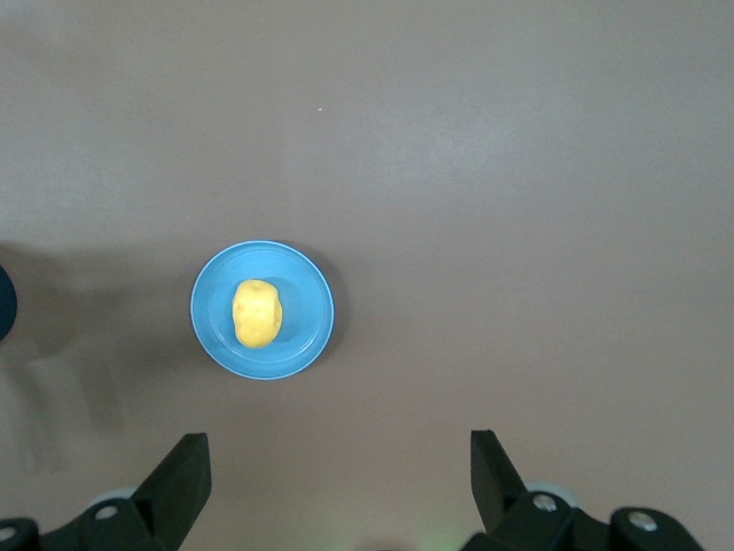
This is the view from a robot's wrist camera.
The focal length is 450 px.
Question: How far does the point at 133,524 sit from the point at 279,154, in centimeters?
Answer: ~55.0 centimeters

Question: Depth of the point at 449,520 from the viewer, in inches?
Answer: It's about 27.5 inches away.

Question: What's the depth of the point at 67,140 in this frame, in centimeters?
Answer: About 59.6 centimeters.

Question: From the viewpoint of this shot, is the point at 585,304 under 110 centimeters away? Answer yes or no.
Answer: yes

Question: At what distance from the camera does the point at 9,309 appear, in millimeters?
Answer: Depth: 621 millimeters.

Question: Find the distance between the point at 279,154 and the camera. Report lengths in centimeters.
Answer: Depth: 59.8 centimeters.

